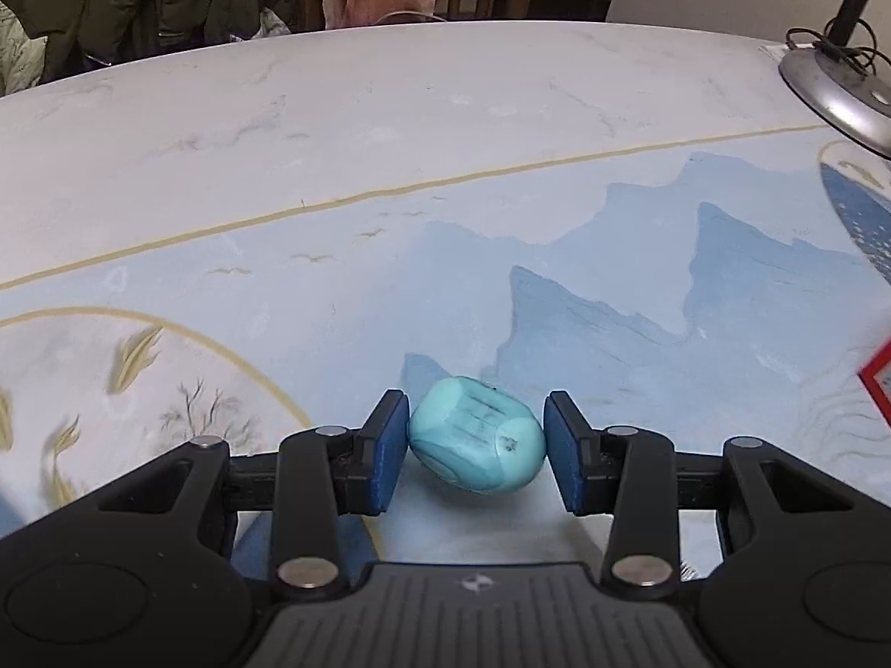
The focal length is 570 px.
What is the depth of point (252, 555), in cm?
15.0
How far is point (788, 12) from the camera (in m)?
0.723
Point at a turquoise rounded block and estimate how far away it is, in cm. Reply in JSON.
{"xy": [475, 435], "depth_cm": 13.5}
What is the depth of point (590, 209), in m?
0.294
